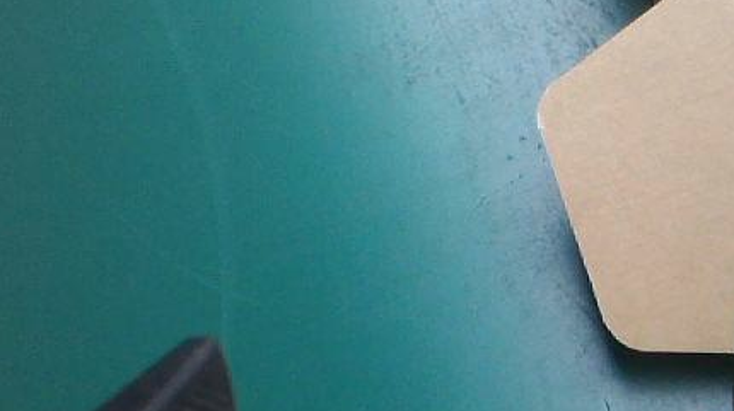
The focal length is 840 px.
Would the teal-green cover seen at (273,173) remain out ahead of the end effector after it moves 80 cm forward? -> No
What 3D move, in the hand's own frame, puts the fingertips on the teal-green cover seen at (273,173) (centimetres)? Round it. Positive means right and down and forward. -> [-11, 10, 34]
